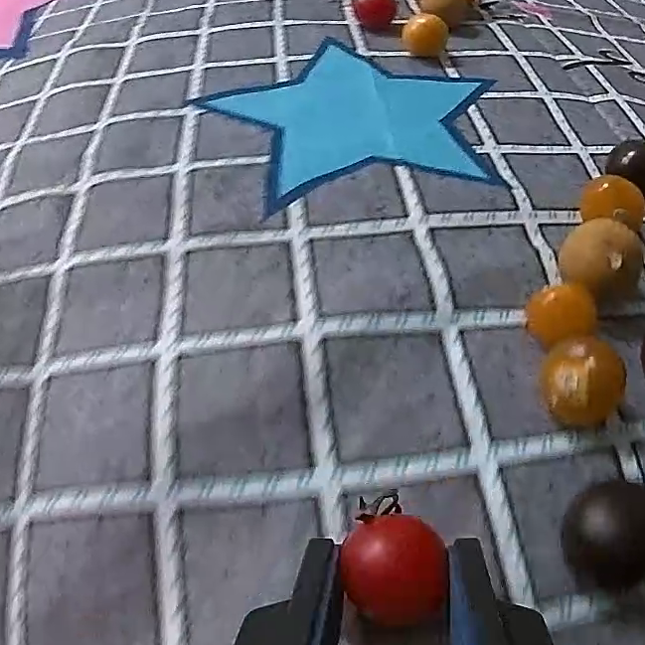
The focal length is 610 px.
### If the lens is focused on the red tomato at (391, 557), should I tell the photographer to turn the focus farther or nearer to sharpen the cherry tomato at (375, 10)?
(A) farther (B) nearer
A

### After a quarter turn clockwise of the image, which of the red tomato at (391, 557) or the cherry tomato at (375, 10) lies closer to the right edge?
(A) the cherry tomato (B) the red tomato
A

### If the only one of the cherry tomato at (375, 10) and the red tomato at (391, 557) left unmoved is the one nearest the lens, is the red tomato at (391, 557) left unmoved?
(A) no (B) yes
B

